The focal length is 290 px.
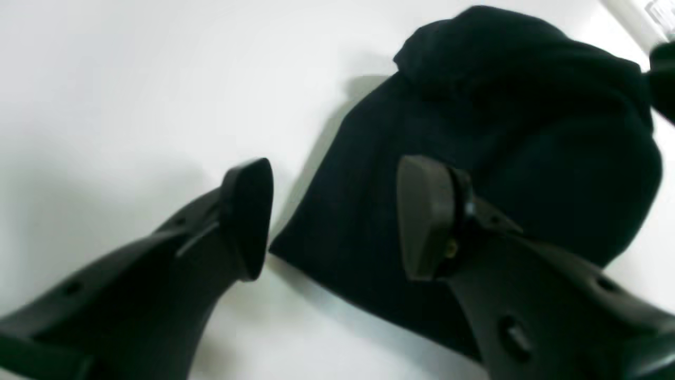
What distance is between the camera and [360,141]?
0.204 m

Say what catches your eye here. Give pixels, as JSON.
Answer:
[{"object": "cloth", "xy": [474, 174]}]
